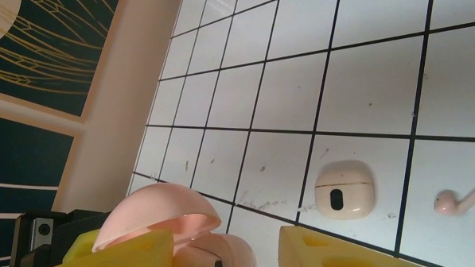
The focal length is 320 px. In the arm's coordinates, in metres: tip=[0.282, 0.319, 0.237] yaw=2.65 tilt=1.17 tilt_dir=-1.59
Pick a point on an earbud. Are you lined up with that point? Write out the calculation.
Earbud: at (447, 205)
Going straight down, the gripper lands at: (239, 246)
Offset right in the picture ≈ 0.013 m
Offset up in the picture ≈ 0.046 m
Picture right, in the arm's axes = (cos(yaw), sin(yaw)) = (cos(2.65), sin(2.65)) = (-0.882, 0.472)
Picture up, in the arm's axes = (-sin(yaw), cos(yaw)) = (-0.472, -0.882)
Move = offset right * picture right + offset up * picture up = 0.013 * (-0.882, 0.472) + 0.046 * (-0.472, -0.882) = (-0.033, -0.034) m
New position = tip + move = (0.282, 0.319) + (-0.033, -0.034) = (0.249, 0.285) m
Length of the move = sqrt((-0.033)^2 + (-0.034)^2) = 0.047 m
Lined up (within 0.02 m)? 0.047 >= 0.02, so no
